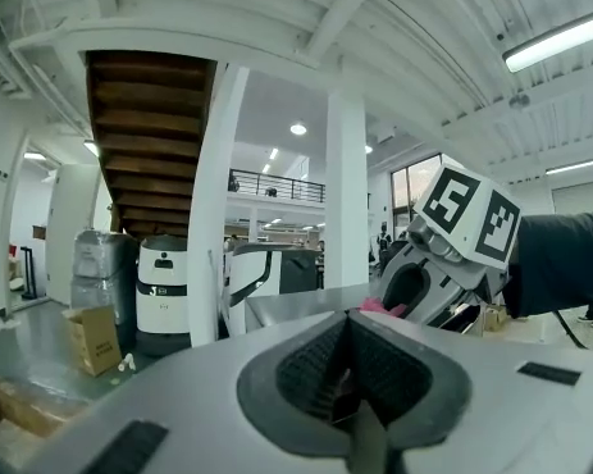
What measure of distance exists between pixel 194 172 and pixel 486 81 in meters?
3.280

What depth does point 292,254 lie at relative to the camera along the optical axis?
5.090ft

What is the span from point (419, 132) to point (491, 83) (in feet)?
3.200

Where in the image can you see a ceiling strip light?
(570, 35)

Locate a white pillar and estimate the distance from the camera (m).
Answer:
(346, 214), 1.189 m

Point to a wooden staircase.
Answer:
(147, 137)

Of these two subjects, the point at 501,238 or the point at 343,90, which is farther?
the point at 343,90

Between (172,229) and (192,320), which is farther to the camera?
(172,229)

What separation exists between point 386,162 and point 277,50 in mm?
7045

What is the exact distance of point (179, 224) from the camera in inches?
107.68

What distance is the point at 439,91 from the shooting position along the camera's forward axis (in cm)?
130.1

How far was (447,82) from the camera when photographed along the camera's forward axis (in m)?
1.151

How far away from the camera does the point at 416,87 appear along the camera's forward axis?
53.45 inches

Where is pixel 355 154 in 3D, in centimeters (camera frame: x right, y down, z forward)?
(39.7, -58.1, 123.2)

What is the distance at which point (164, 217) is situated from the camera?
2555 mm

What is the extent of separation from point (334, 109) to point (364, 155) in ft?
1.547

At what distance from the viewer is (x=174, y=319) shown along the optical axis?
1.617m

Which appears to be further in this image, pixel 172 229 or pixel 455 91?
pixel 172 229

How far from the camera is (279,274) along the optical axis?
1.519m

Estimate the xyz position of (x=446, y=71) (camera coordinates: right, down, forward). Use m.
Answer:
(1.278, -1.519, 1.032)
